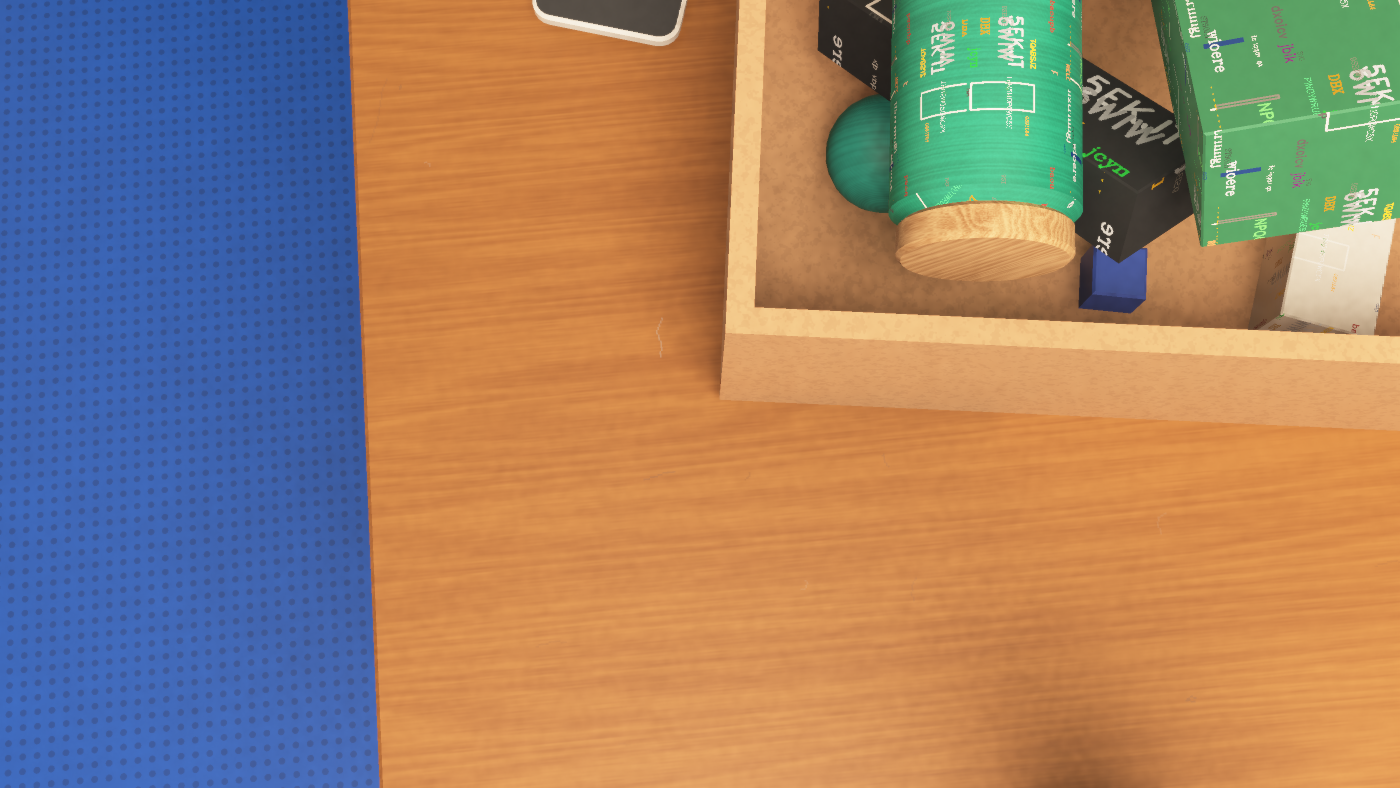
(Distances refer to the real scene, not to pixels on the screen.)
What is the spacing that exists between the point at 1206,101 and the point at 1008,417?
0.710 feet

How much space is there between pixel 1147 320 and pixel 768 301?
0.611 ft

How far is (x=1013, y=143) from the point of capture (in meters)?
0.53

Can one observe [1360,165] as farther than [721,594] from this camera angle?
No

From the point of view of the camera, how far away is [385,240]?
0.69 metres

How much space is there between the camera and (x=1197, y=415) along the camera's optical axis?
659 millimetres

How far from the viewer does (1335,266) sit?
0.64 m

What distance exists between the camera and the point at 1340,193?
510 mm

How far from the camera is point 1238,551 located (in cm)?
65.7

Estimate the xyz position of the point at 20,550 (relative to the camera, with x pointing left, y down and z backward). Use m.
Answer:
(0.639, 0.147, -1.302)

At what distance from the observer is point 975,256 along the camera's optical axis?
1.837 ft

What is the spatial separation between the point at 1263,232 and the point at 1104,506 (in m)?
0.18

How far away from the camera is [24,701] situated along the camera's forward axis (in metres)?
1.27

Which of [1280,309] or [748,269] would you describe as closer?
[748,269]

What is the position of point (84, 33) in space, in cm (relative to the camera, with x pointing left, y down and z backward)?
(63.3, -37.1, -142.3)

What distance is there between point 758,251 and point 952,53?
0.17 metres
